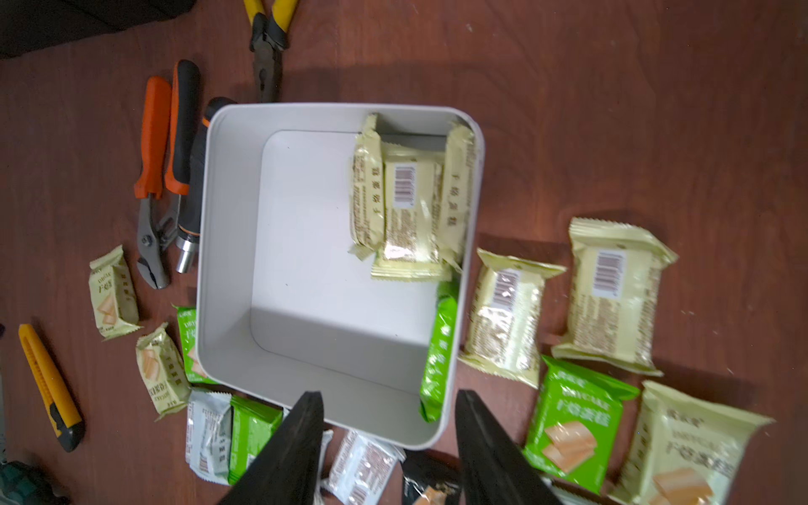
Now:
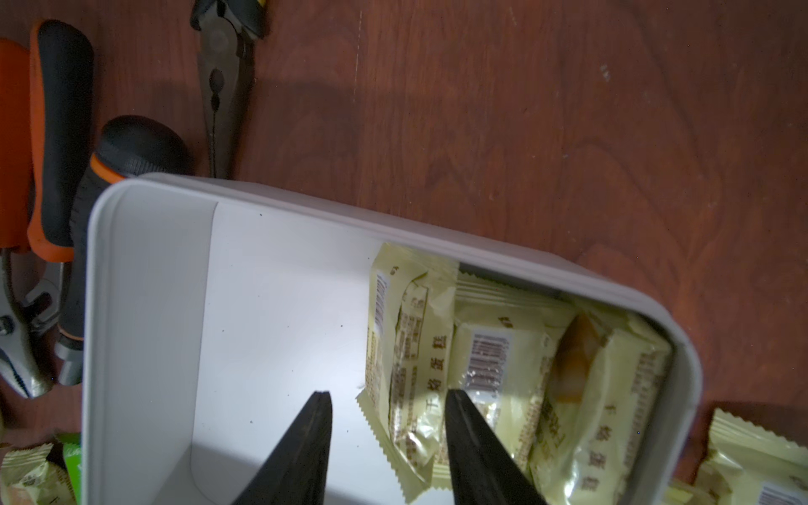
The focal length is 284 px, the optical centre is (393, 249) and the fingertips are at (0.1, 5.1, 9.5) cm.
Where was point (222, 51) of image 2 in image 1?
[265, 59]
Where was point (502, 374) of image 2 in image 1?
[414, 189]
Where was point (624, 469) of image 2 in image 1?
[467, 208]
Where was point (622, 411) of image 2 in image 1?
[462, 177]
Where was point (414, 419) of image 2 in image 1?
[367, 221]
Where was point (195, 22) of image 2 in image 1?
[251, 47]
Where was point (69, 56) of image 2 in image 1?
[190, 76]
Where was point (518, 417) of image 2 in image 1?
[427, 216]
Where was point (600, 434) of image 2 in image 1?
[453, 192]
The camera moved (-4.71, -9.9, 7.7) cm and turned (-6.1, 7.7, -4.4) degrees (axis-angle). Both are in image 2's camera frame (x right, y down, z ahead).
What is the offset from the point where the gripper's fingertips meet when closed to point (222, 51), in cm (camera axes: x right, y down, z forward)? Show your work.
In image 1: (265, 59)
Lens distortion: small, but non-square pixels can throw off triangulation
Depth: about 12.9 cm
Right of the camera: about -7.8 cm
Down from the camera: about -8.4 cm
Offset = (right, down, depth) - fingertips = (-7.8, -8.4, 12.9) - (0.1, 5.1, 9.5) = (-7.9, -13.5, 3.4) cm
Between the fingers? no
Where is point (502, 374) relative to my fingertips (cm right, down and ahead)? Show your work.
In image 1: (414, 189)
Lens distortion: small
With the camera's turn undone = (414, 189) rotated by (6.1, -7.7, 4.4) degrees = (382, 157)
Shift in y = 157 - 374 = -217 px
Pixels from centre = 157 - 249 = -92 px
Depth = (focal length * move down - pixels from centre * move ahead) / shift = (284 * (-9.9) - (-92) * 7.7) / (-217) = (-2811.6 - (-708.4)) / (-217) = -2103.2 / (-217) = 9.7 cm
Right of the camera: about 3.7 cm
Down from the camera: about 4.0 cm
Offset = (right, down, depth) - fingertips = (3.7, 4.0, 9.7) - (0.1, 5.1, 9.5) = (3.6, -1.1, 0.2) cm
Between the fingers? maybe
